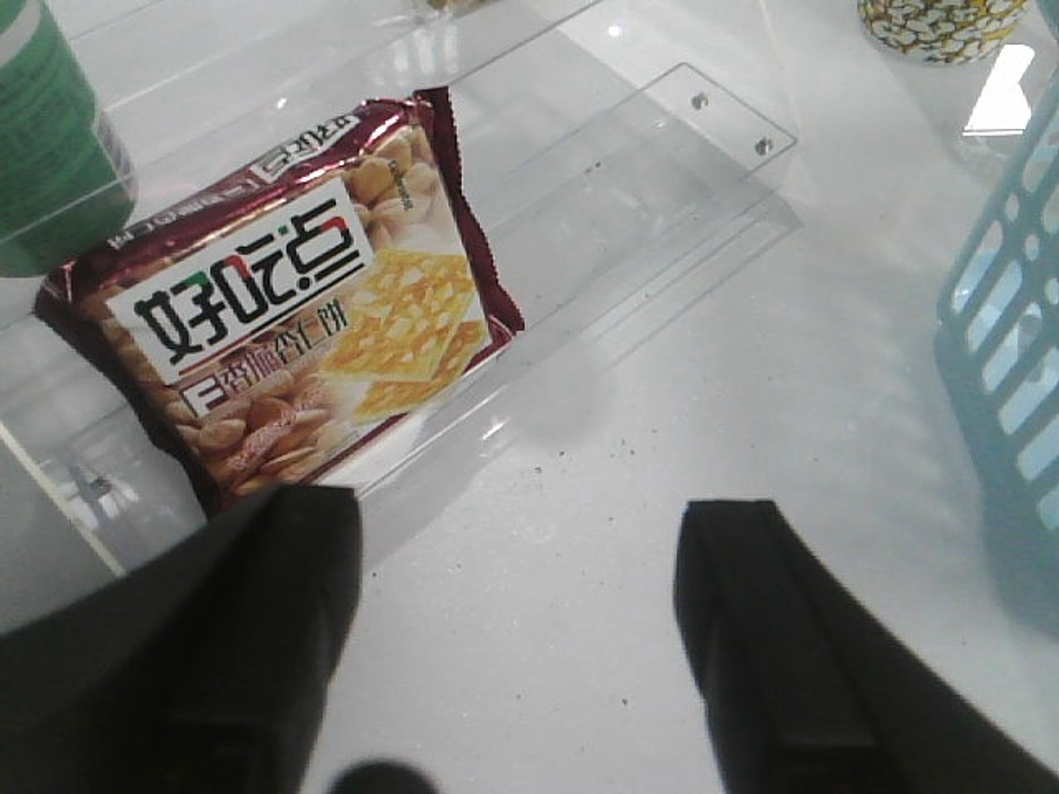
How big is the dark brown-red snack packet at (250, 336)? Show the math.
Real size ≈ 13.5 cm
Opposite edges: (130, 402), (472, 216)
Size in the image = √((472 - 130)² + (402 - 216)²) = 389 px
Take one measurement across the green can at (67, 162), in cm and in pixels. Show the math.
Real size ≈ 6.5 cm
Opposite edges: (67, 42), (67, 260)
Size in the image = 260 - 42 = 218 px
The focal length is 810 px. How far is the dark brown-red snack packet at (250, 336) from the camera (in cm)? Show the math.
Depth = focal length × real size / size in the image = 810 × 13.5 / 389 = 28.1 cm
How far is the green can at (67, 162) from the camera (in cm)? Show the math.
Depth = focal length × real size / size in the image = 810 × 6.5 / 218 = 24.2 cm
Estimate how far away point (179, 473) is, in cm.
34.1
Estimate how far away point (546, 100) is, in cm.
46.7
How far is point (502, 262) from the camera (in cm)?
40.4
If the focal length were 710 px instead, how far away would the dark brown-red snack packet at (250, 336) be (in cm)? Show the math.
Depth = focal length × real size / size in the image = 710 × 13.5 / 389 = 24.6 cm
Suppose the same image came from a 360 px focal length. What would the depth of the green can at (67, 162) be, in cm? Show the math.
Depth = focal length × real size / size in the image = 360 × 6.5 / 218 = 10.7 cm
